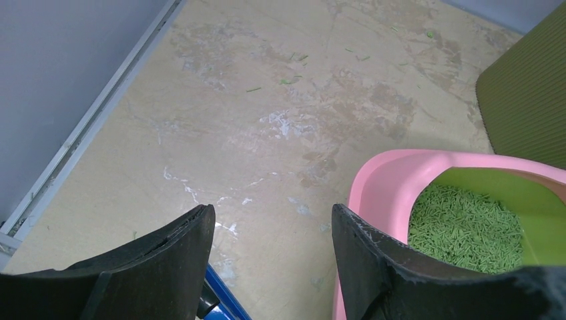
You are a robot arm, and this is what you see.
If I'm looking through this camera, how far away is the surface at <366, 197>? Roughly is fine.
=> Approximately 29 centimetres.
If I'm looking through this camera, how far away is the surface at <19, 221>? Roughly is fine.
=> Approximately 34 centimetres.
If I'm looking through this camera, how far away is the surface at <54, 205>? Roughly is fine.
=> Approximately 34 centimetres.
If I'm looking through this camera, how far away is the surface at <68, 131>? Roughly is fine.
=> Approximately 39 centimetres.
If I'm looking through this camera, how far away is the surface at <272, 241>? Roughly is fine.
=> Approximately 36 centimetres.
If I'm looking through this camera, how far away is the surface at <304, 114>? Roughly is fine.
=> Approximately 41 centimetres.
